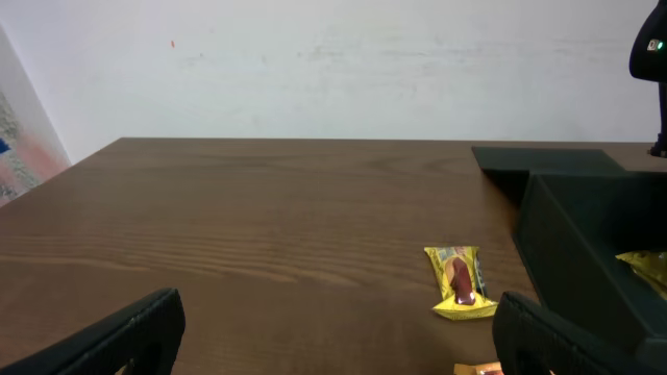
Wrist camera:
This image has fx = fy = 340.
Operator: What is the distance that the fingertips are from the crinkled yellow snack packet at pixel (466, 303)? Tell me briefly.
Robot: Approximately 8.4 inches.
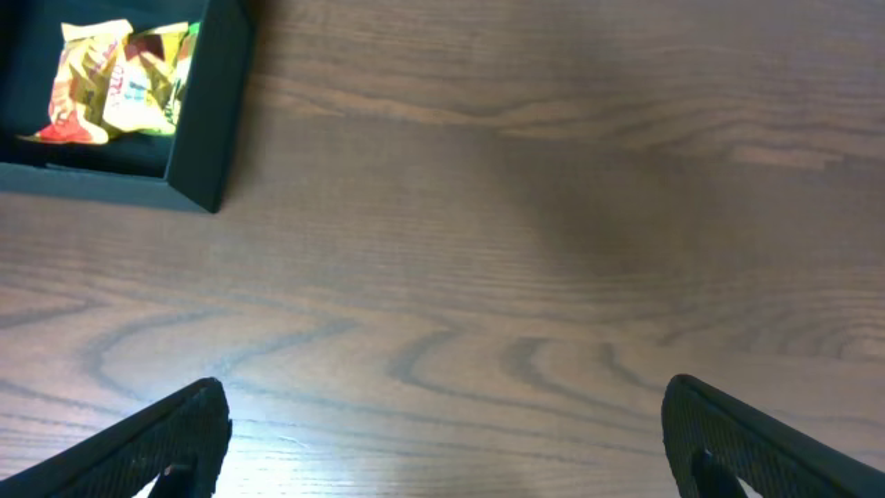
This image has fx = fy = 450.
Operator: What is the distance that the fingertips are from the yellow crinkly snack packet at pixel (93, 42)? Tell me briefly.
Robot: Approximately 16.4 inches.
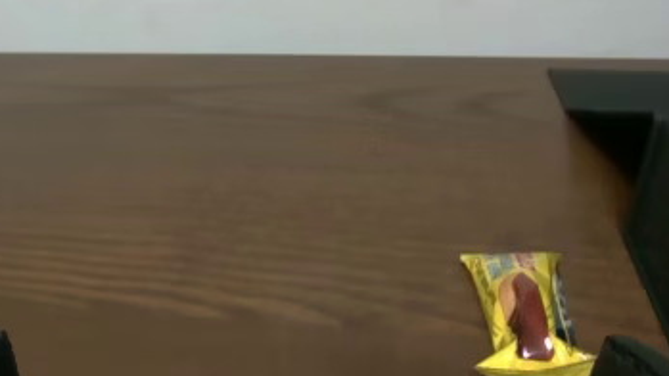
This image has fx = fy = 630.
Operator: What is the distance that the fingertips are from the crinkled yellow snack packet at pixel (537, 357)? Tell me briefly.
Robot: Approximately 8.4 inches.
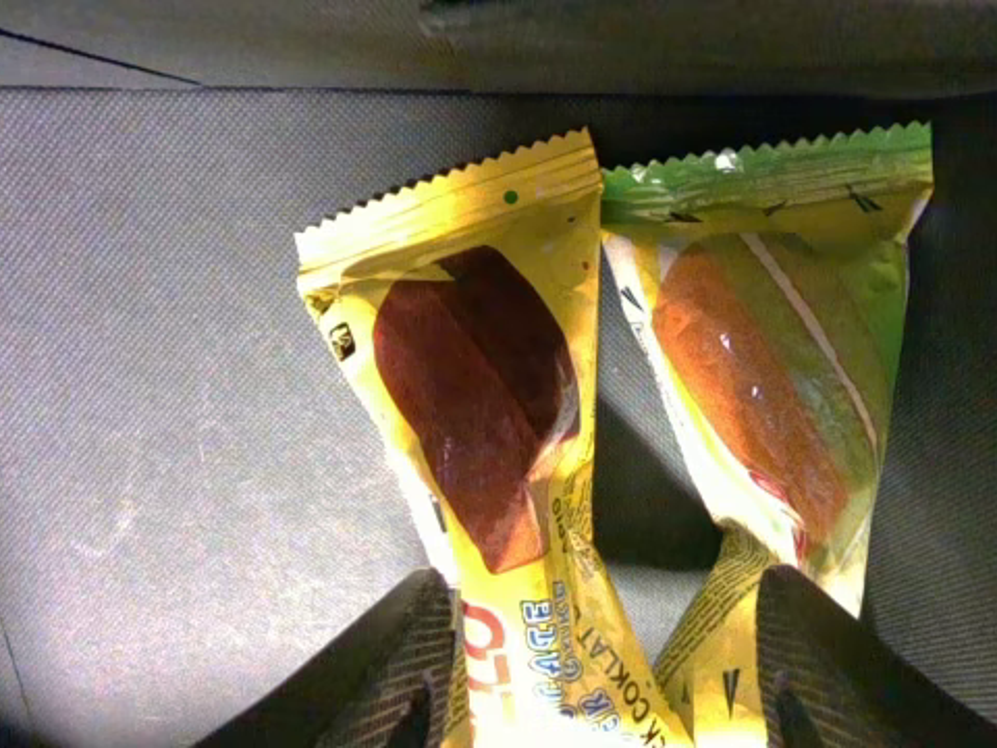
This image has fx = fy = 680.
Operator: What is the distance that the fingertips are from the crinkled yellow snack packet at pixel (752, 231)? Tell me briefly.
Robot: Approximately 2.5 inches.
